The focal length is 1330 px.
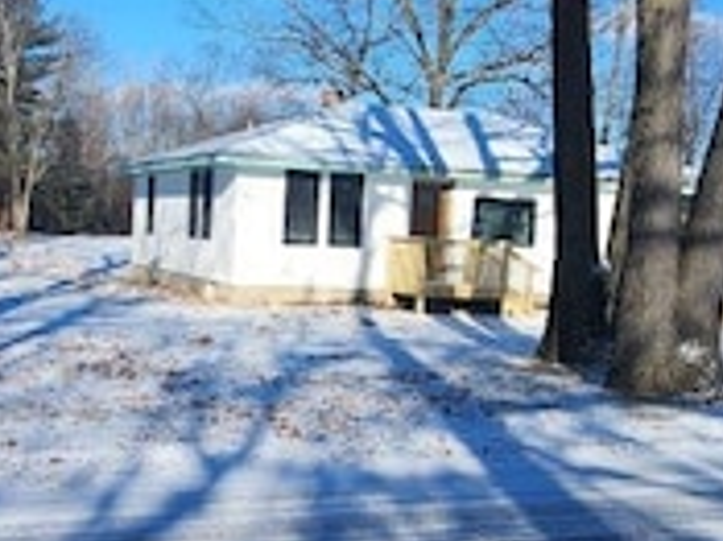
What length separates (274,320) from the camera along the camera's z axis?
17.4 meters

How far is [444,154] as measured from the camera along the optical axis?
72.1 ft

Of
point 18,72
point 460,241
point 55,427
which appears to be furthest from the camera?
point 18,72

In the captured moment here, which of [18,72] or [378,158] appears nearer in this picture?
[378,158]

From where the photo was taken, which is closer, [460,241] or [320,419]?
[320,419]

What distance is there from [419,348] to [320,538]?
8791 millimetres

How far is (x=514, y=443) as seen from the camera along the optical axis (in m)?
8.48

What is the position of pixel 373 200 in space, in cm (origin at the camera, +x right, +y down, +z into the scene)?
(16, -110, 2107)

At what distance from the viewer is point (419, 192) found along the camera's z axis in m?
21.6

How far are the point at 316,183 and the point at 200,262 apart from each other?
2.45m

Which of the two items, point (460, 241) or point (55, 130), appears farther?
point (55, 130)

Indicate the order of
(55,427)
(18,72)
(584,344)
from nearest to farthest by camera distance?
(55,427), (584,344), (18,72)

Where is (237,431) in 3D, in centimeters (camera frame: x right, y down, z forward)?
(-80, 103, 841)

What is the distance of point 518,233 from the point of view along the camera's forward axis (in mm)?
22126

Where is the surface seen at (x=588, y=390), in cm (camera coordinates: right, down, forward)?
(185, 99, 1112)

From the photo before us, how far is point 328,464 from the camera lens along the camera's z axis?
7.52 meters

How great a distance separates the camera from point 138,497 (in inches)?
250

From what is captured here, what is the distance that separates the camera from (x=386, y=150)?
21.6 m

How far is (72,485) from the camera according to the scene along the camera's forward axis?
6.62m

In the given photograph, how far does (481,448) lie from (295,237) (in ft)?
41.1

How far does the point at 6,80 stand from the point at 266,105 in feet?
43.4

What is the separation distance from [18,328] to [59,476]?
7.98 meters

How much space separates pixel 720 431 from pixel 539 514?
336cm
